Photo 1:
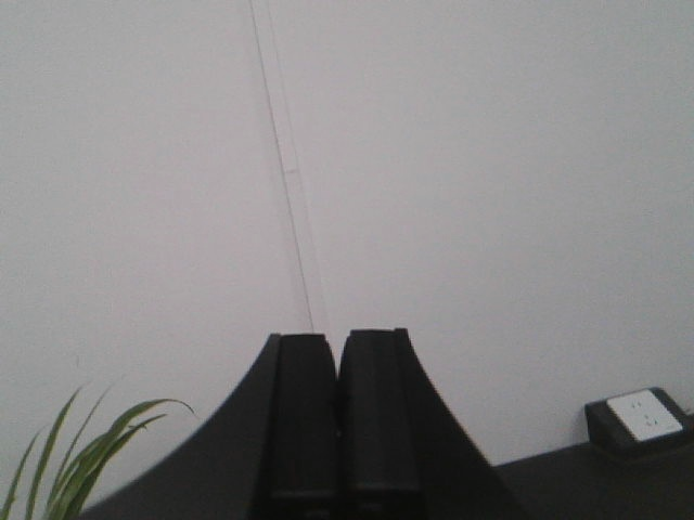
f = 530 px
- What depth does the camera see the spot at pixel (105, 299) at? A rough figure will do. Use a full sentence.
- From the lens, the spot at pixel (105, 299) is about 80 cm away.
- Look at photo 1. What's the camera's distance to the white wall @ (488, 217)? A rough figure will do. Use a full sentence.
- The camera is separated from the white wall @ (488, 217) by 92 cm.
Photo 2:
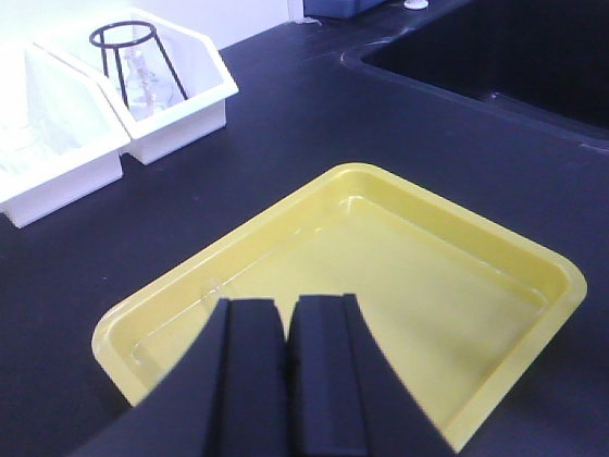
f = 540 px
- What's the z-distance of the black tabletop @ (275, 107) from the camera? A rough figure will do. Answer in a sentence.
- The distance between the camera and the black tabletop @ (275, 107) comes out to 74 cm.
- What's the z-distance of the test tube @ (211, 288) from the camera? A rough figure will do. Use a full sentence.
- Seen from the camera, the test tube @ (211, 288) lies at a depth of 48 cm.
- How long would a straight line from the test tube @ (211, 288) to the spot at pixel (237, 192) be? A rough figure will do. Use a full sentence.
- Measured in 3D, the distance from the test tube @ (211, 288) to the spot at pixel (237, 192) is 15 cm.
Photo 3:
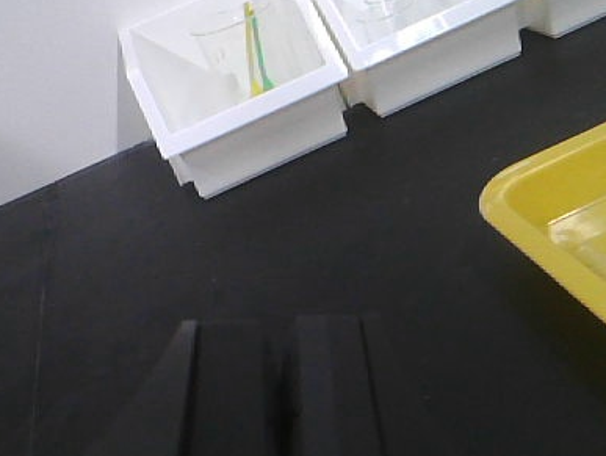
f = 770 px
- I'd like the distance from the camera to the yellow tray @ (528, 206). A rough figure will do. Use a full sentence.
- From where the picture was taken, the yellow tray @ (528, 206) is about 42 cm away.
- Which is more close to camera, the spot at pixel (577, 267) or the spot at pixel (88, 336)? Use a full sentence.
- Depth-wise, of the spot at pixel (577, 267) and the spot at pixel (88, 336), the nearer is the spot at pixel (577, 267).
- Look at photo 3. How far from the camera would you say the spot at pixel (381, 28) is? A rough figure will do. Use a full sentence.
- The distance from the camera to the spot at pixel (381, 28) is 79 cm.
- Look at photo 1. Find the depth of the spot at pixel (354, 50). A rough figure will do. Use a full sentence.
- From the look of it, the spot at pixel (354, 50) is 87 cm from the camera.
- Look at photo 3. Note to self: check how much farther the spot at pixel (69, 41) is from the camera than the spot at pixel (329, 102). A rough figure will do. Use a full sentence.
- Behind the spot at pixel (329, 102), at a greater camera distance, sits the spot at pixel (69, 41), by 14 cm.
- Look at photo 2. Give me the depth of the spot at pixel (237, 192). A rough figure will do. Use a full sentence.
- The spot at pixel (237, 192) lies at roughly 60 cm from the camera.
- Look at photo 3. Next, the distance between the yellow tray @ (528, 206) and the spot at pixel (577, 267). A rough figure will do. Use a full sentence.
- The segment joining the yellow tray @ (528, 206) and the spot at pixel (577, 267) has a length of 9 cm.
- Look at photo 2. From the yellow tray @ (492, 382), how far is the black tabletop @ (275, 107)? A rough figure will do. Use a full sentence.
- The estimated distance from the black tabletop @ (275, 107) to the yellow tray @ (492, 382) is 49 cm.
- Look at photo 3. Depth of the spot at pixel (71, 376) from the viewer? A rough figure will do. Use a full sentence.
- The spot at pixel (71, 376) lies at roughly 47 cm from the camera.
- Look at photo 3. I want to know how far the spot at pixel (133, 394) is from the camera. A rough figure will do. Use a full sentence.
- From the lens, the spot at pixel (133, 394) is about 43 cm away.
